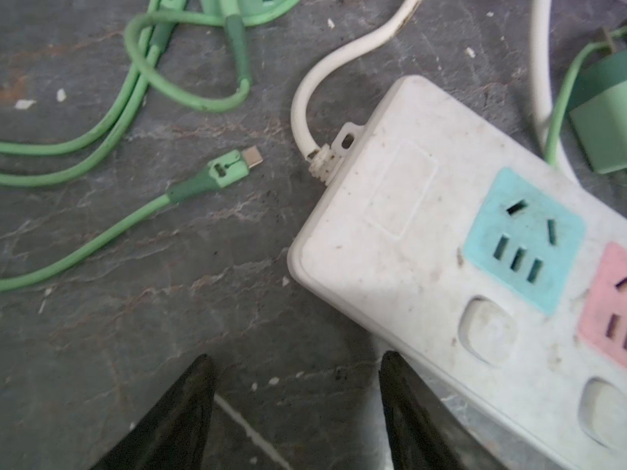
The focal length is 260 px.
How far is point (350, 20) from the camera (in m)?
0.130
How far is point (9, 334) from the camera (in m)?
0.093
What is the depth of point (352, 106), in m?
0.122
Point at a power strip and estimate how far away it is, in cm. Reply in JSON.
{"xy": [452, 243], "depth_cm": 8.4}
